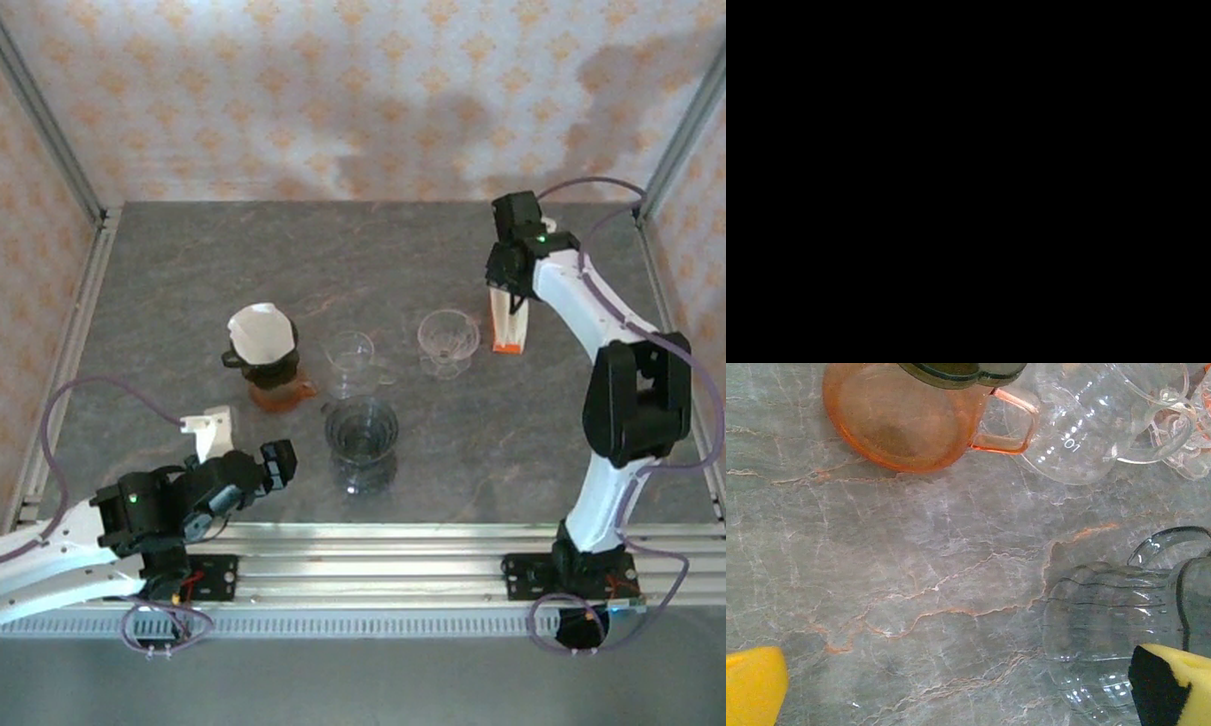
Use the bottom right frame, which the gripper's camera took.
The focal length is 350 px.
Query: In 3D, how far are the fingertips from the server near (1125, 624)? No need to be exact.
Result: 13cm
